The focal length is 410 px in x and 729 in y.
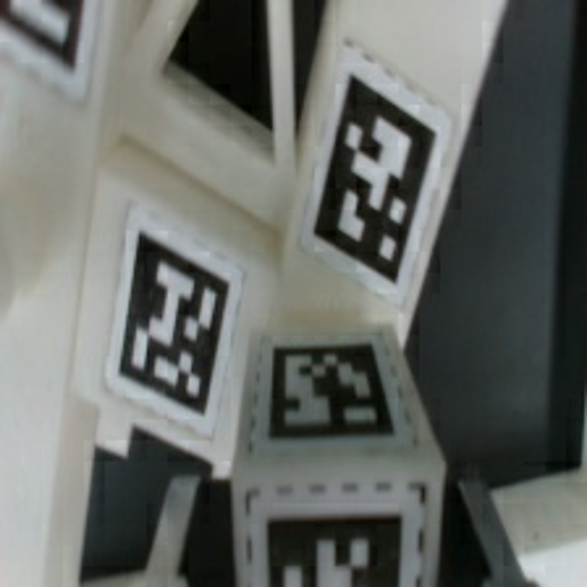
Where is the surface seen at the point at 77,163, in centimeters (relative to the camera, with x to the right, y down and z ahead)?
(-4.7, -1.5, 8.8)

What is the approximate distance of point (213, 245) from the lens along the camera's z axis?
0.093 meters

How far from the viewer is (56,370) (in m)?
0.097

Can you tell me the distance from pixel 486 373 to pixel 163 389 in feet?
0.559

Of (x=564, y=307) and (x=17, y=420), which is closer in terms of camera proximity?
(x=17, y=420)

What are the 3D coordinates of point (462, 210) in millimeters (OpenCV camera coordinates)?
(77, -20, 193)

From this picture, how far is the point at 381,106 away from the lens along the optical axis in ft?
0.288

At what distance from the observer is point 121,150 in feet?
0.305

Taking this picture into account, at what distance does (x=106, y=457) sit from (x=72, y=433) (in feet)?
0.352

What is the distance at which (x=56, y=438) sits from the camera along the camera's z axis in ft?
0.330

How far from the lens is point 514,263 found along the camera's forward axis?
0.200 m

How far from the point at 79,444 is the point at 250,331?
54 millimetres

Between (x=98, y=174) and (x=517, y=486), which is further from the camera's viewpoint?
(x=517, y=486)

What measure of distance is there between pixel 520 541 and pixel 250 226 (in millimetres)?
174

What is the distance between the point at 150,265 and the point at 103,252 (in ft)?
0.033

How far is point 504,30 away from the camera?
0.584 ft

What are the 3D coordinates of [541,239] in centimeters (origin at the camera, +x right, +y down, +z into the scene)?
(11.6, -1.3, 19.8)

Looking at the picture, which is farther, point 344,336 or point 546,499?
point 546,499

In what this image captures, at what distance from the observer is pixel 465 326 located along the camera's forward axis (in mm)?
205

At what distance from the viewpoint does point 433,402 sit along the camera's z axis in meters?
0.213

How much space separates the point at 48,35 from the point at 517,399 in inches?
8.61
